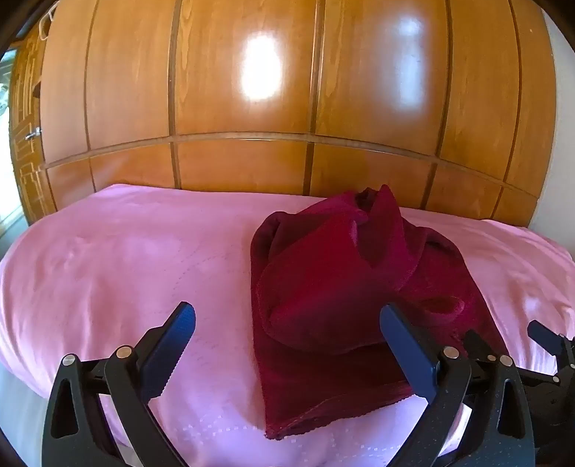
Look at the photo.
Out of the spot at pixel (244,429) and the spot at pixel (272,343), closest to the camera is the spot at pixel (244,429).
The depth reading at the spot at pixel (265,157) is twenty-one inches.
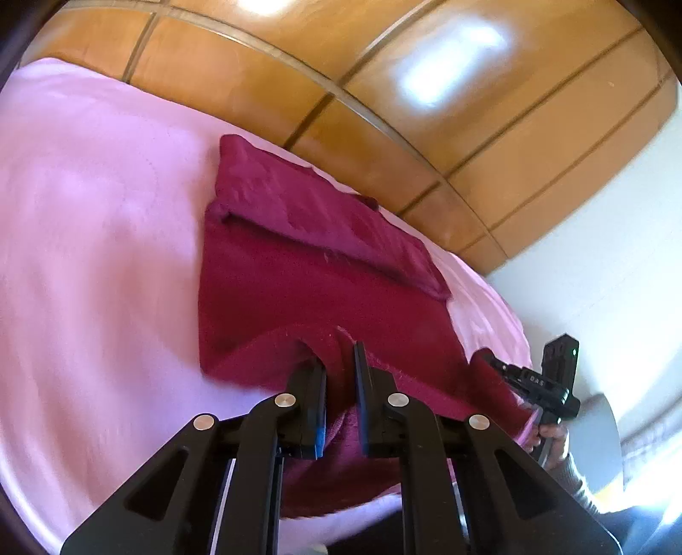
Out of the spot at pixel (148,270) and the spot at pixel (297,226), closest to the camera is the spot at pixel (148,270).
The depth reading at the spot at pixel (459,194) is twenty-eight inches.
